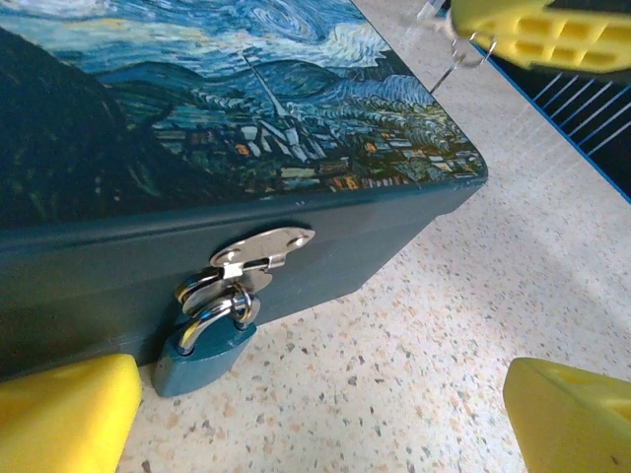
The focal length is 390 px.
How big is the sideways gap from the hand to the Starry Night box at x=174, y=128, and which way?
left: 2.7 centimetres
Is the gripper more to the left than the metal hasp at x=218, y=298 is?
nope
